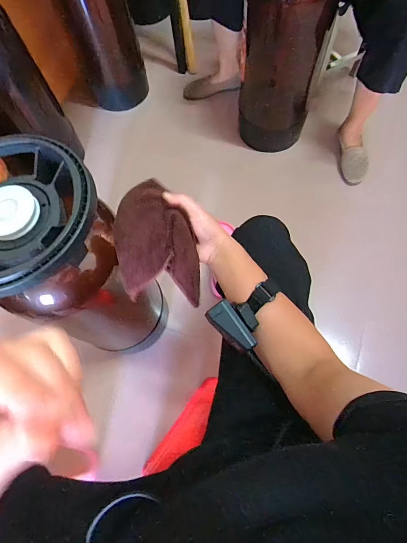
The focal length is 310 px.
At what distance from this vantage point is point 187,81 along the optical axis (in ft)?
4.526

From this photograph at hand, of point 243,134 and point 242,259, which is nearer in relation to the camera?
point 242,259

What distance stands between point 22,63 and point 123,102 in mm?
500

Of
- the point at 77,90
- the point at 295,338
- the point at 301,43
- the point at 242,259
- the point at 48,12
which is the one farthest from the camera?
the point at 77,90

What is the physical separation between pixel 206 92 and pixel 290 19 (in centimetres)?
52.8

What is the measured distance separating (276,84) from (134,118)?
644 millimetres

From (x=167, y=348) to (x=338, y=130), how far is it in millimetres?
1014

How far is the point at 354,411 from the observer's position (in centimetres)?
26.8

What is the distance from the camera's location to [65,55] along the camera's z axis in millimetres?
1159

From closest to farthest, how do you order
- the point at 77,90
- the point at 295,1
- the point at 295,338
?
the point at 295,338 < the point at 295,1 < the point at 77,90

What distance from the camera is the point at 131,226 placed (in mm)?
424

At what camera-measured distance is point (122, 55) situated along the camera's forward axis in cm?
119.7

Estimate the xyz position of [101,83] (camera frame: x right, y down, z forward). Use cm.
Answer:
(-40.7, -75.0, 125.4)

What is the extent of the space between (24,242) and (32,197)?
0.060 meters

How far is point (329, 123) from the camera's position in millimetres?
1239

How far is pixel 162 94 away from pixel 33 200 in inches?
45.64

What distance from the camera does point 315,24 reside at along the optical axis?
0.813m

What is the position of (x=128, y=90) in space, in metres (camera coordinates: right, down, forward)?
(-0.313, -0.753, 1.309)

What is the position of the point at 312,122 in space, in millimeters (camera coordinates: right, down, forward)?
(463, -628, 1329)

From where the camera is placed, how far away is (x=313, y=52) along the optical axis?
0.876 meters

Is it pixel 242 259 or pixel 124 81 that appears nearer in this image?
pixel 242 259

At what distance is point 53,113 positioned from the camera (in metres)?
1.010

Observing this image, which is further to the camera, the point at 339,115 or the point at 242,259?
the point at 339,115
